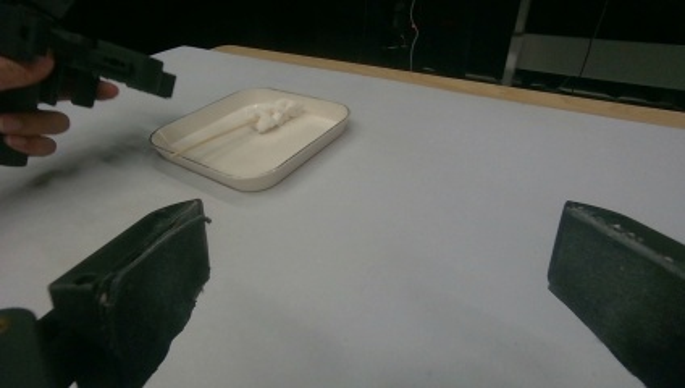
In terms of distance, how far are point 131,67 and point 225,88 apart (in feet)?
0.642

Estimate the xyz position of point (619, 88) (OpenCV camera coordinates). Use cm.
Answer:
(114.5, -43.5, 143.7)

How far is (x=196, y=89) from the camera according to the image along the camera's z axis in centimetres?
46.7

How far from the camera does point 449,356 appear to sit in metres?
0.164

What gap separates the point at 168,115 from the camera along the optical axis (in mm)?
404

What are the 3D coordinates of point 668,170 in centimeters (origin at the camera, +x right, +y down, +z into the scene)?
(25.2, -1.8, 26.9)

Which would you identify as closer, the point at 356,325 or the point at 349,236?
the point at 356,325

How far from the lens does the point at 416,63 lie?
72.28 inches

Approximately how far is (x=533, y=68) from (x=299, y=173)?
1.647 meters

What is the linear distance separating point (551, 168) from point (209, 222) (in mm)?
263

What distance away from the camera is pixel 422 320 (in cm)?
18.0

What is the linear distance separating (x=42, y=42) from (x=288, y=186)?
19.7 cm

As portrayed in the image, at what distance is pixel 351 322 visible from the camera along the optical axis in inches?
7.14

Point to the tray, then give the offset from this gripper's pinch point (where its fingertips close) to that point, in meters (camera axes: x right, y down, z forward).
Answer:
[244,181], offset (-0.082, -0.015, 0.152)

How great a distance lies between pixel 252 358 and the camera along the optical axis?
16.9 centimetres

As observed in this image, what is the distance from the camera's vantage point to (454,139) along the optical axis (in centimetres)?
32.5

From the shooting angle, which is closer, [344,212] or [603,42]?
[344,212]

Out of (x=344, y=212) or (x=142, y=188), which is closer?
(x=344, y=212)
